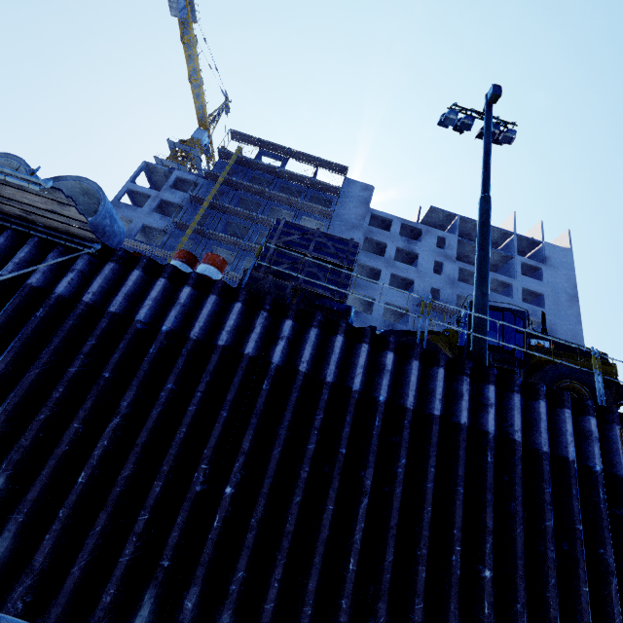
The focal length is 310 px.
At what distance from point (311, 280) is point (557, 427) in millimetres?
5428

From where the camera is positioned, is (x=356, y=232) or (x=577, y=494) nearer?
(x=577, y=494)

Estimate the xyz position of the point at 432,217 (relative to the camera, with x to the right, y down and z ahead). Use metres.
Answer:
(16.83, -13.04, 43.25)

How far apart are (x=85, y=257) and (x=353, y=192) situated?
39134 mm

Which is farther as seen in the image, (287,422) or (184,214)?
(184,214)

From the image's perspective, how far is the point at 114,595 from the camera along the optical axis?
3.94 m

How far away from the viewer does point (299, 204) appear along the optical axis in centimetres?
3622

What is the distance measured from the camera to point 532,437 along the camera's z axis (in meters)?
5.63

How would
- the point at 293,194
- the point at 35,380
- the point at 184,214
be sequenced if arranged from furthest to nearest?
1. the point at 293,194
2. the point at 184,214
3. the point at 35,380

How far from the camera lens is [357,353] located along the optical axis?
580 cm

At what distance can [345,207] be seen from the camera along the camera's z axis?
39.4 meters

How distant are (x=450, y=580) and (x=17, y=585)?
18.7 feet

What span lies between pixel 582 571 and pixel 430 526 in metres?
2.42

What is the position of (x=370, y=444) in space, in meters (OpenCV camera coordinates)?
(0.97, 2.19, 5.12)

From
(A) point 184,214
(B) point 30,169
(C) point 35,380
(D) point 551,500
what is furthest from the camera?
(A) point 184,214

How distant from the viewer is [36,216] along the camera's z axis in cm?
546

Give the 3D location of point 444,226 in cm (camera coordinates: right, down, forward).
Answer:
(1877, -1203, 4400)

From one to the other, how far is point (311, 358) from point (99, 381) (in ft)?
11.3

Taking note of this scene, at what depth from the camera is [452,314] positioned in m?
34.0

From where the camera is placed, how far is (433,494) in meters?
4.95

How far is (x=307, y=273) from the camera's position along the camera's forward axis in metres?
7.47

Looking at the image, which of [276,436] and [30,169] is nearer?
[276,436]

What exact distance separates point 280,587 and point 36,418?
4.27 meters
